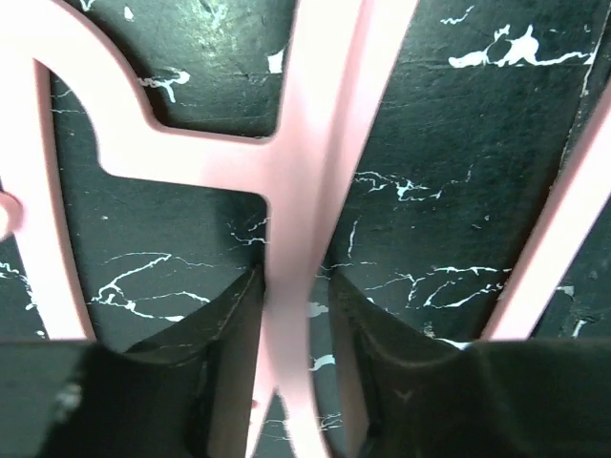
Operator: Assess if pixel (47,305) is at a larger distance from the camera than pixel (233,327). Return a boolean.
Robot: True
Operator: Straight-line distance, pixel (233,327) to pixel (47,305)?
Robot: 10.5 centimetres
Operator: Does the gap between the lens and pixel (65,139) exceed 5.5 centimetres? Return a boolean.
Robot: True
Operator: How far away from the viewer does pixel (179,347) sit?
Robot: 7.3 centimetres
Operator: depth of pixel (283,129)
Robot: 11.5 centimetres
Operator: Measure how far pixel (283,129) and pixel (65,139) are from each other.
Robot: 7.2 centimetres
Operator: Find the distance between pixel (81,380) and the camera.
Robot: 3.3 centimetres
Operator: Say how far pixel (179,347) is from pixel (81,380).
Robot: 4.1 centimetres
